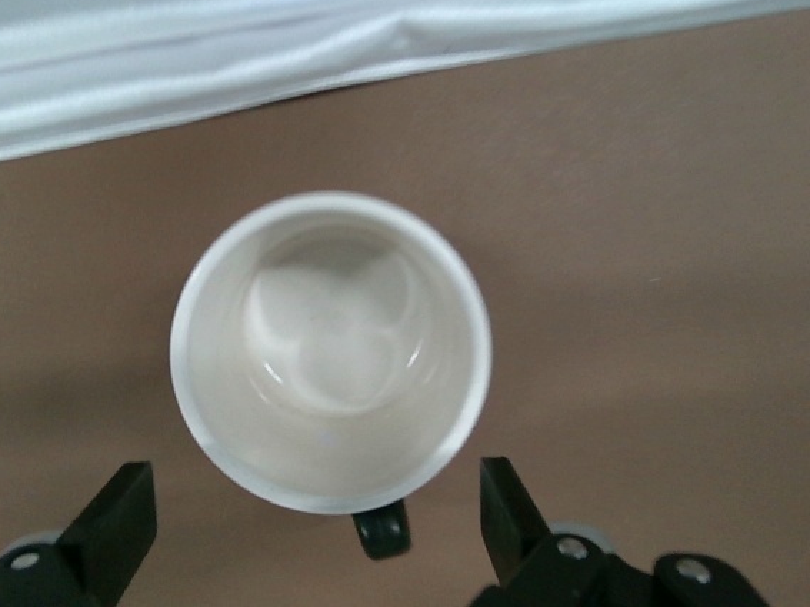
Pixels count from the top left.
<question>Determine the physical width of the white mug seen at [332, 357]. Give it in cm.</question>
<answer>roughly 13.1 cm</answer>
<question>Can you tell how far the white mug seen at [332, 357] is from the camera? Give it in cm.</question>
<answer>roughly 24.2 cm</answer>
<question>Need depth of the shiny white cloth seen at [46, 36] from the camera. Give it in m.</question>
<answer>roughly 0.230 m</answer>
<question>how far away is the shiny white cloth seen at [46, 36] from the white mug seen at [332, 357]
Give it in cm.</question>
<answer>roughly 18.2 cm</answer>
